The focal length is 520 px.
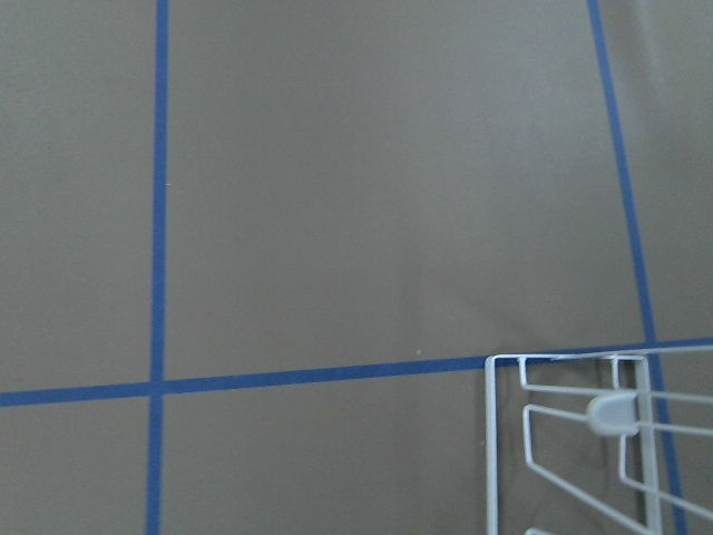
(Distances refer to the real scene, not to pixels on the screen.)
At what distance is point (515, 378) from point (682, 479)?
0.16 meters

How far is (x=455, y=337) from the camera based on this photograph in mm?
423

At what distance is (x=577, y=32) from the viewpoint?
1.617 ft

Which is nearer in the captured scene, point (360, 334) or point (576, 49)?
point (360, 334)

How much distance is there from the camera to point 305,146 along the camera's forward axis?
442 mm

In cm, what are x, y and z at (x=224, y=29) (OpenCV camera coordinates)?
(-11.6, -21.1, 45.5)

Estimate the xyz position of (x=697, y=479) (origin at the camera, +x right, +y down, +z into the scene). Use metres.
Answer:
(0.280, 0.173, 0.422)

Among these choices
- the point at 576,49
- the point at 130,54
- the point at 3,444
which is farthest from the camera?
the point at 576,49

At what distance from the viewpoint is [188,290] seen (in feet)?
1.34

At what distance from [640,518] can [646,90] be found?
0.38 metres

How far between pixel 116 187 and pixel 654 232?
463mm

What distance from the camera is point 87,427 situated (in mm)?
382

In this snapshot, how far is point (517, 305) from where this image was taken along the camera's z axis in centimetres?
43.4

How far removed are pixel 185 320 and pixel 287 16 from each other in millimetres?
283

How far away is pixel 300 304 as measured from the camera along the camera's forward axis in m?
0.41

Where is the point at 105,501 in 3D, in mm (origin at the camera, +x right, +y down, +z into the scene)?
(-182, 168, 374)

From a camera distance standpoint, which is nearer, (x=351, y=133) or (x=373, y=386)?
(x=373, y=386)

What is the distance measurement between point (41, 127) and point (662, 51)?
1.860ft

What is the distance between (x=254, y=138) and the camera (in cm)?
43.8

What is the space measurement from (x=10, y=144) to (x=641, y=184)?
0.54m

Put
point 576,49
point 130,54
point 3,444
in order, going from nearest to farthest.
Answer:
1. point 3,444
2. point 130,54
3. point 576,49

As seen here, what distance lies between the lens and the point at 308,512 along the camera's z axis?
386mm

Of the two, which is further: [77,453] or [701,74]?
[701,74]
